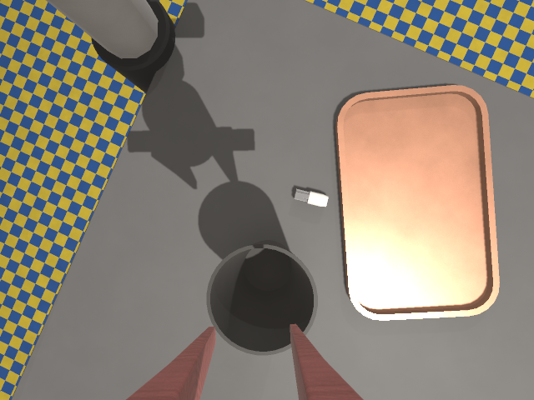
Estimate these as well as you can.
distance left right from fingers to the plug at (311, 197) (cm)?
right by 5.7 centimetres

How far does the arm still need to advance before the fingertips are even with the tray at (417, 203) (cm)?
16.4 centimetres

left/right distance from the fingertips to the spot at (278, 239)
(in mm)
right by 21 millimetres

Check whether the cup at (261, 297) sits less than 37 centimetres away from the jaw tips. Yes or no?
yes

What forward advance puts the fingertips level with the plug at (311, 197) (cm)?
16.0 centimetres

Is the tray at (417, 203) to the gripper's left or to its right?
right

